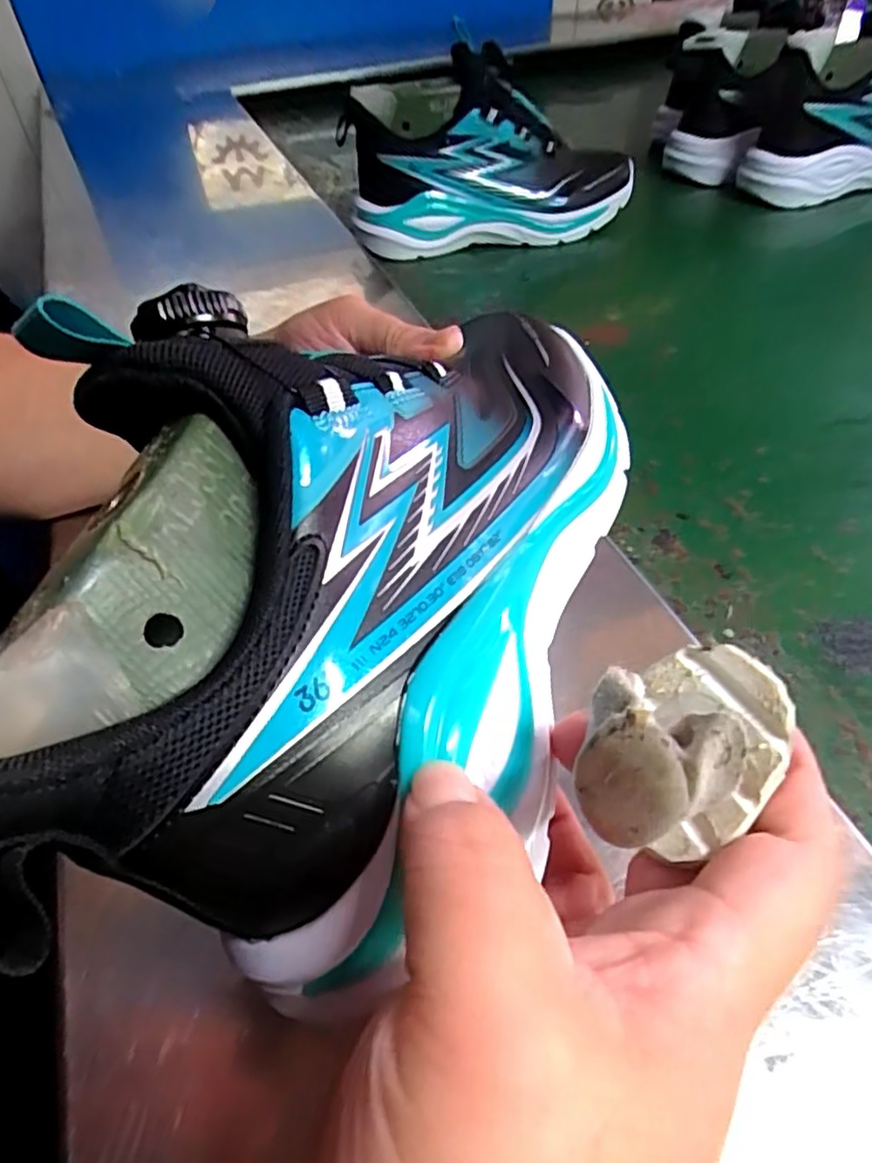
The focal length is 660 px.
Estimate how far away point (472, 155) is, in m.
0.507
